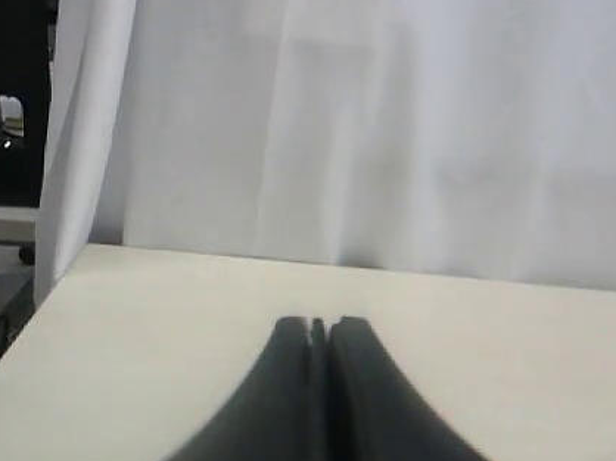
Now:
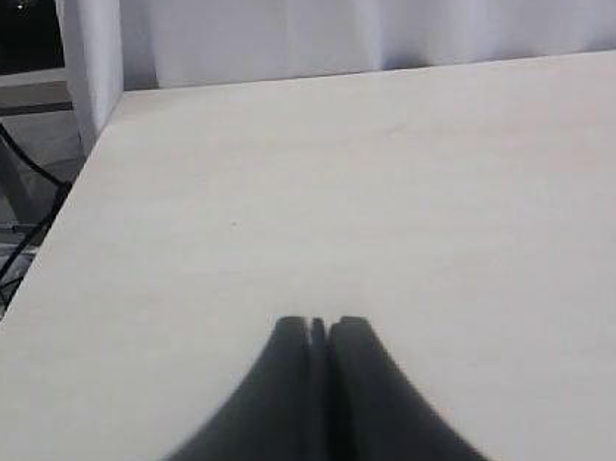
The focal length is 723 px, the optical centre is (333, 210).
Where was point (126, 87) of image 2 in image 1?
[90, 239]
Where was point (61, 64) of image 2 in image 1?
[35, 204]
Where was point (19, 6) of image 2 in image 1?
[7, 144]
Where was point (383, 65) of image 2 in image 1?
[340, 261]
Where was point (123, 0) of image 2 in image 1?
[109, 162]
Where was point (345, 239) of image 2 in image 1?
hidden
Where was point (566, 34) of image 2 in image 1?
[508, 263]
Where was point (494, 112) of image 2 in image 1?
[435, 326]
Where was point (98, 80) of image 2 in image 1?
[67, 230]
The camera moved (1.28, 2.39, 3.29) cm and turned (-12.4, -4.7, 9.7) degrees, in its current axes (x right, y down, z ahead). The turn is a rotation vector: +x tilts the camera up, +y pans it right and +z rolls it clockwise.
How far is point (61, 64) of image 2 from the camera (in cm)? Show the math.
In image 1: (35, 204)
Lens distortion: small
With the camera's turn undone = (35, 204) rotated by (12.4, 4.7, -9.7) degrees = (88, 93)
Parallax in y = 93 - 64 = 29 px
Pixels from centre = 93 - 210 = -117 px
Depth = (focal length * move down - pixels from centre * move ahead) / parallax = (723 * 2.39 - (-117) * 3.29) / 29 = (1727.97 - (-384.93)) / 29 = 2112.9 / 29 = 72.9 cm
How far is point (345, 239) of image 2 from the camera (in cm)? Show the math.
In image 1: hidden, so can't triangulate
Estimated depth ≈ 45.6 cm
